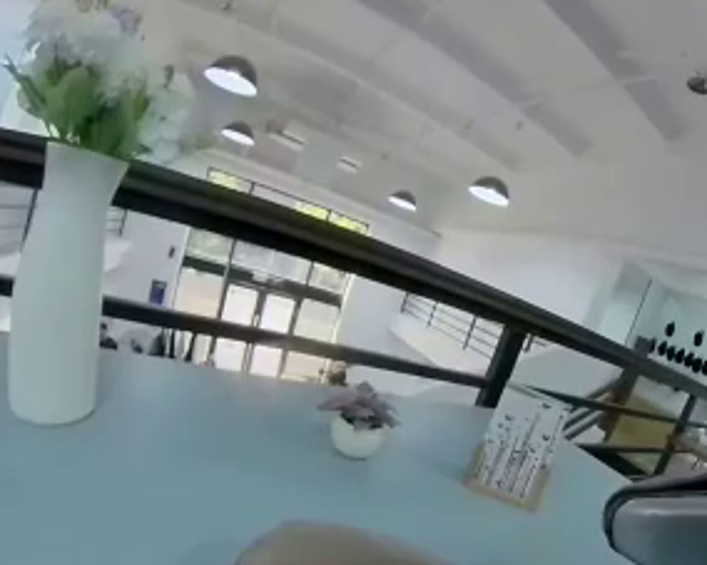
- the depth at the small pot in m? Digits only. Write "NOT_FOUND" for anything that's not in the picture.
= 0.41
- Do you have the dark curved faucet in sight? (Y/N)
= N.
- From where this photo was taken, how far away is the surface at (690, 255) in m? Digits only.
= 3.01
